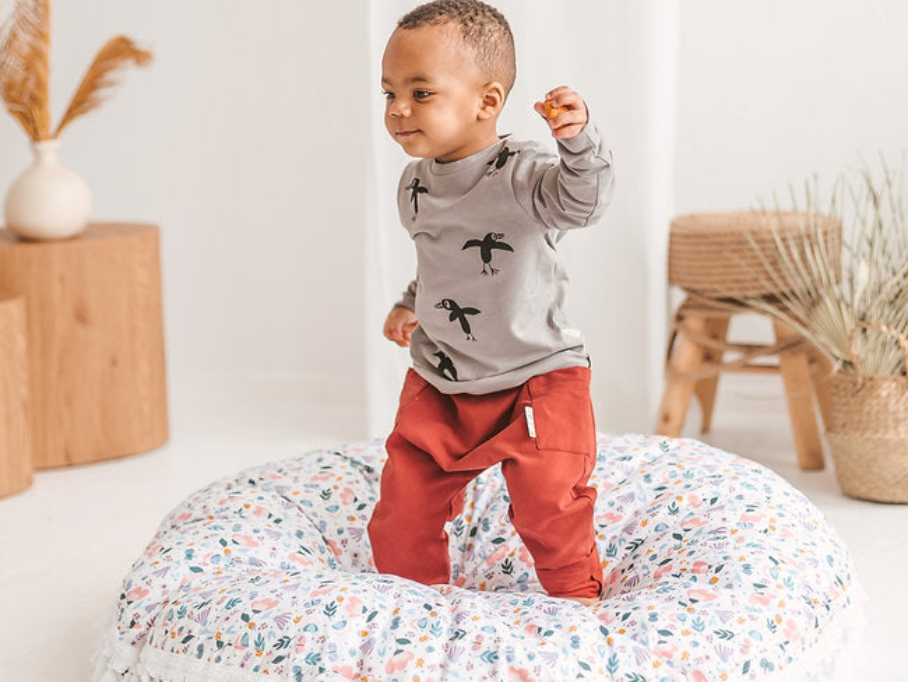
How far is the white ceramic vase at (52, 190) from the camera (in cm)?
293.9
